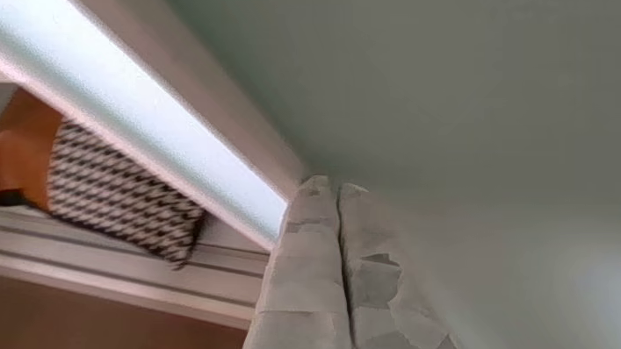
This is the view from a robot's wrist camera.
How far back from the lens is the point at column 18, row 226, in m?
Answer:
About 0.947 meters
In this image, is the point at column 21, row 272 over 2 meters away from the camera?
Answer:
No
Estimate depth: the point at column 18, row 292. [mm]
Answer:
About 981 millimeters
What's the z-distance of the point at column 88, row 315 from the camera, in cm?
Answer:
About 91.6 centimeters
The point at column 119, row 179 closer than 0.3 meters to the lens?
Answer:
No
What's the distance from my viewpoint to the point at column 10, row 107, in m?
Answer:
About 0.838 meters
